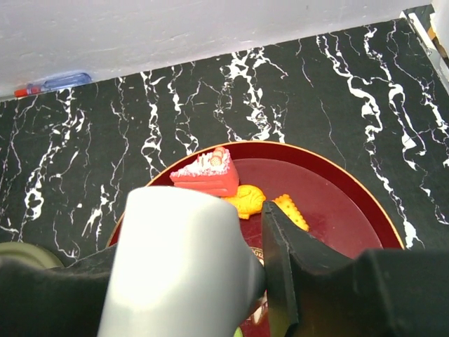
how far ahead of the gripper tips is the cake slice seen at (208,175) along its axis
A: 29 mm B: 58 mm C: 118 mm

C: 118 mm

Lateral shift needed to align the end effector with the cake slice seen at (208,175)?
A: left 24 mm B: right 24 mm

A: left 24 mm

